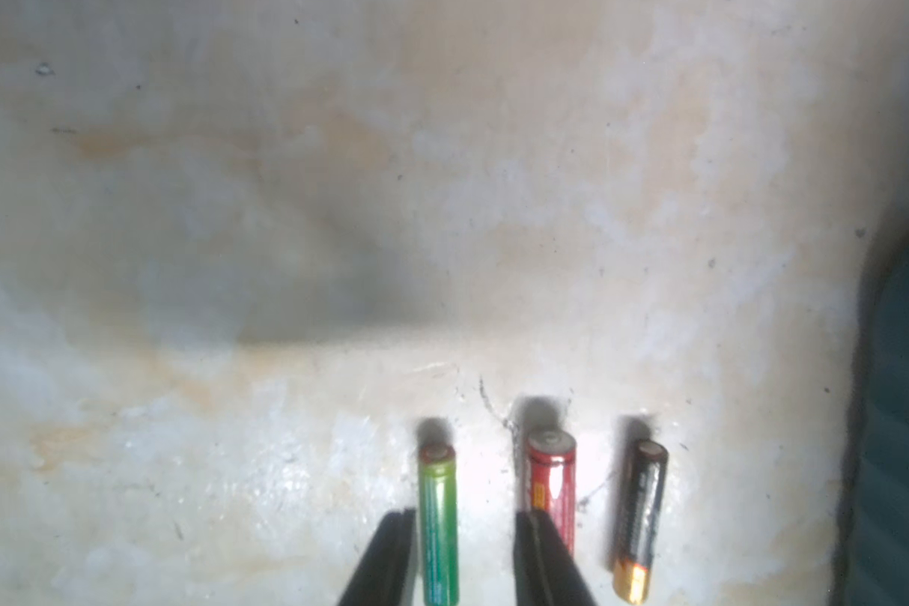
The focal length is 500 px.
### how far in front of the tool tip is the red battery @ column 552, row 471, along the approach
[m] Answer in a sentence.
Counting only the direction the gripper points, the red battery @ column 552, row 471 is ahead of the jaw tips by 0.028 metres.

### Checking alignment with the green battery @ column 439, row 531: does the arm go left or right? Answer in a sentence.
In this image, the green battery @ column 439, row 531 sits on the gripper's left.

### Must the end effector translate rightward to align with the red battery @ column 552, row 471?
Yes.

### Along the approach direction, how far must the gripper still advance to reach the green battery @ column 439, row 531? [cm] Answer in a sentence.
The axial distance from the jaws to the green battery @ column 439, row 531 is 2.4 centimetres.

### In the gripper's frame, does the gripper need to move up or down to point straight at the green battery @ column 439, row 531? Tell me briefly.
Move down.

